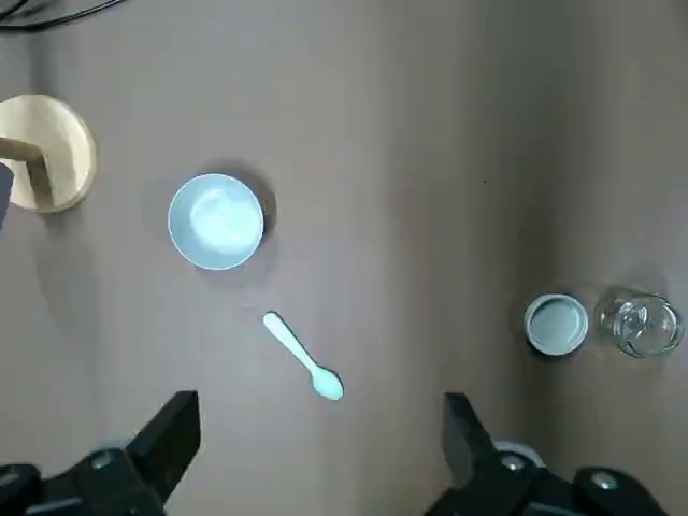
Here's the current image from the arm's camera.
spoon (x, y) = (303, 358)
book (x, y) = can't see any book
